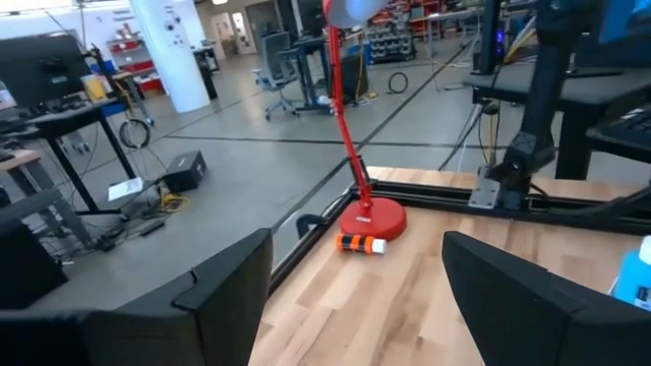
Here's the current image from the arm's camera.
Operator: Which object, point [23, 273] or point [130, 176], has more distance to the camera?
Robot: Point [130, 176]
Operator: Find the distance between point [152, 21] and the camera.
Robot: 499 centimeters
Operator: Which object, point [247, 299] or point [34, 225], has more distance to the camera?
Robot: Point [34, 225]
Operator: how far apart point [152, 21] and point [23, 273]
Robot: 431 centimeters
